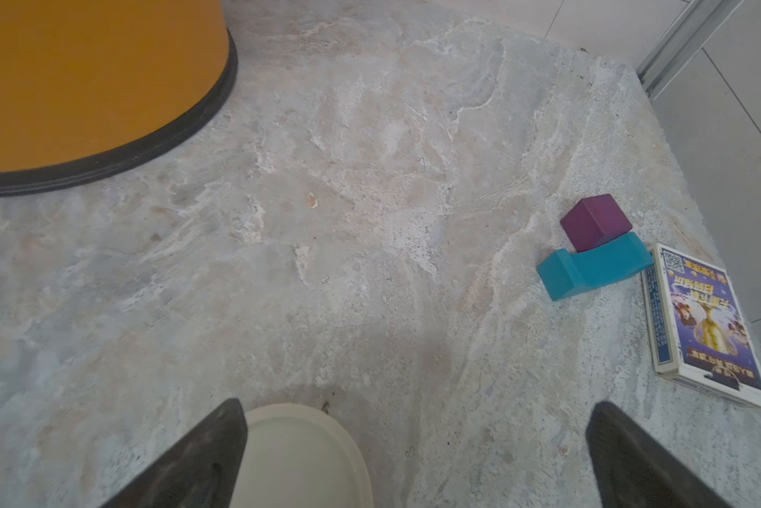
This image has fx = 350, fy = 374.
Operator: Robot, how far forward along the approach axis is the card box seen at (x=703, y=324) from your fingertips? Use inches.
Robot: 4.8 inches.
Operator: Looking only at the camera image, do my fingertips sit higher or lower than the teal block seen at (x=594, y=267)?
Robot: Lower.
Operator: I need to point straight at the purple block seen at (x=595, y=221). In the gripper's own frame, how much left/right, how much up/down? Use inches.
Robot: 5.0 inches to the right; 1.2 inches down.
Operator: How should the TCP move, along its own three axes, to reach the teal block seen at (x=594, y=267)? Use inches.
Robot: 4.8 inches to the right; 2.1 inches down; 5.6 inches forward.
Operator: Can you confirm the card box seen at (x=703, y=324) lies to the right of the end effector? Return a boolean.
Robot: True
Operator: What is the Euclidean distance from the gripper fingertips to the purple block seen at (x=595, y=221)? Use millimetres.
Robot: 208 millimetres.
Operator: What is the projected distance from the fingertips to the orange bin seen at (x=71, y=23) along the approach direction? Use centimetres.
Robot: 12.3 centimetres.
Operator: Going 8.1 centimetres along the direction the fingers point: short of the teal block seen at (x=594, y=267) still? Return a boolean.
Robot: True
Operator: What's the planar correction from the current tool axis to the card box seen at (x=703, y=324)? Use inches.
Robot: 7.7 inches to the right; 3.2 inches down.
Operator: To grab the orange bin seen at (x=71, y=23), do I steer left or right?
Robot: Left.
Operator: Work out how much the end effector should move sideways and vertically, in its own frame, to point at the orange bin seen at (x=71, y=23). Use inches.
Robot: 6.6 inches to the left; 3.6 inches up.
